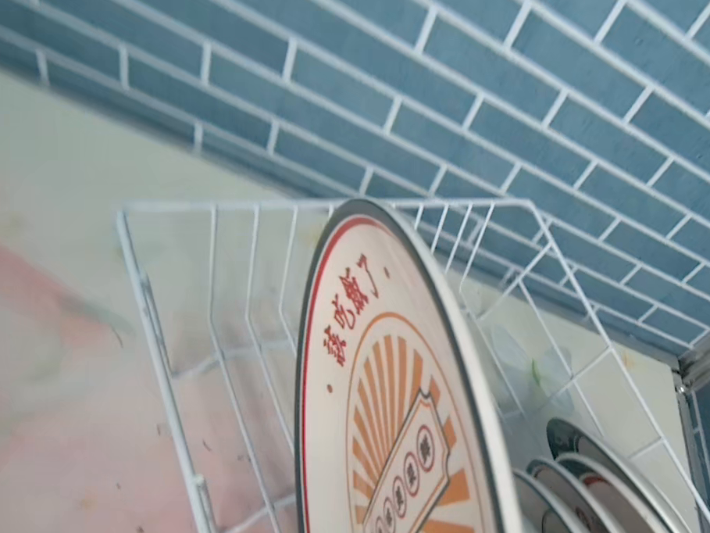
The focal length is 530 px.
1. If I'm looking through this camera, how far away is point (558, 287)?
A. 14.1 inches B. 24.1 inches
B
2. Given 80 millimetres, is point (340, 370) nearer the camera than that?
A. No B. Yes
A
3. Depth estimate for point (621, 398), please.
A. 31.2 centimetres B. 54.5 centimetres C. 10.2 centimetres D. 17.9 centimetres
B
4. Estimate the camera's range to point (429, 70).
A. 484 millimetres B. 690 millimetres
A
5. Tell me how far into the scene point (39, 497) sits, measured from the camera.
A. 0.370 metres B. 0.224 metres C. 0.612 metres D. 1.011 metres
A
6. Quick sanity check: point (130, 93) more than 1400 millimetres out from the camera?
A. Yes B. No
B
